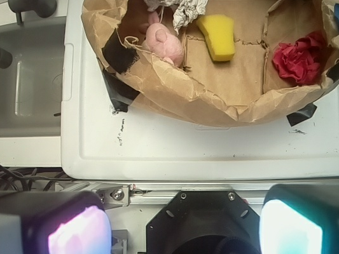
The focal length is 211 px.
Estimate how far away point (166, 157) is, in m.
0.268
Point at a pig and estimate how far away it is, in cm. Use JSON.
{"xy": [161, 41], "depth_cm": 22.8}
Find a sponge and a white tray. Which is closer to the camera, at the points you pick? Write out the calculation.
Sponge: at (218, 37), depth ≈ 24.3 cm
White tray: at (206, 146), depth ≈ 26.9 cm
Compare the depths: 24.3 < 26.9
Closer to the camera: sponge
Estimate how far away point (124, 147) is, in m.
0.270
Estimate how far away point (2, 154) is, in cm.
28.2
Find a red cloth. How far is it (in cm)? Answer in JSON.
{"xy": [297, 59], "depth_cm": 24.0}
